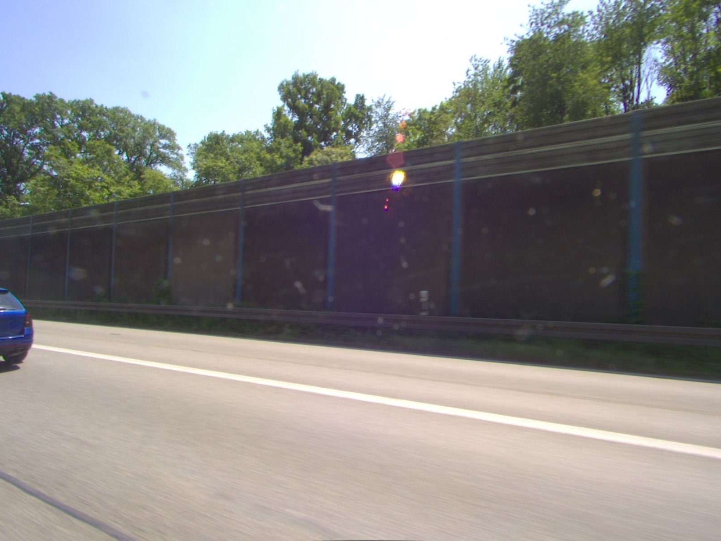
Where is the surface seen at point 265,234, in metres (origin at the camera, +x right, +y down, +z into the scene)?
(-3.24, -1.17, 15.09)

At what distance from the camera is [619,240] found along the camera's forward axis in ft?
31.1

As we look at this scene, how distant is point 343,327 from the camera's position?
1230 centimetres

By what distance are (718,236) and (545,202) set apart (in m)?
3.32

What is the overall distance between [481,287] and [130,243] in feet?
50.7

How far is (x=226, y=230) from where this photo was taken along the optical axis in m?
16.1

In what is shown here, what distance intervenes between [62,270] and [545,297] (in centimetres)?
2263

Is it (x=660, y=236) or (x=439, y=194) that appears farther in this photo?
(x=439, y=194)

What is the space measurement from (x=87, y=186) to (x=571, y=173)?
49369 millimetres

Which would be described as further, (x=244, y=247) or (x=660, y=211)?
(x=244, y=247)

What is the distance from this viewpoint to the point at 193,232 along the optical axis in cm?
1714

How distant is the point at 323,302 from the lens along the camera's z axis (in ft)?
44.6

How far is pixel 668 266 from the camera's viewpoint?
900 centimetres

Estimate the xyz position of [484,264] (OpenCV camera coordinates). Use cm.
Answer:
(309, -15, 1096)

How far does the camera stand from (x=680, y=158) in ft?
29.4

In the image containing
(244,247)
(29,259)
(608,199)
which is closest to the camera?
(608,199)

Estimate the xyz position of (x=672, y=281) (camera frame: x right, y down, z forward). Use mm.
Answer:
(6357, 227, 8927)

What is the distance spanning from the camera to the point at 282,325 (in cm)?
1343

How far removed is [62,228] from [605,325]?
2462 cm

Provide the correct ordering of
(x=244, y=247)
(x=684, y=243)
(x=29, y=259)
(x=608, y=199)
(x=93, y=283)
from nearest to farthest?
(x=684, y=243) → (x=608, y=199) → (x=244, y=247) → (x=93, y=283) → (x=29, y=259)

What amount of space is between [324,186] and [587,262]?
308 inches

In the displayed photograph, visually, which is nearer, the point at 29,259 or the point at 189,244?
the point at 189,244

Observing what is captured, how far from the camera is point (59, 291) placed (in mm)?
22356
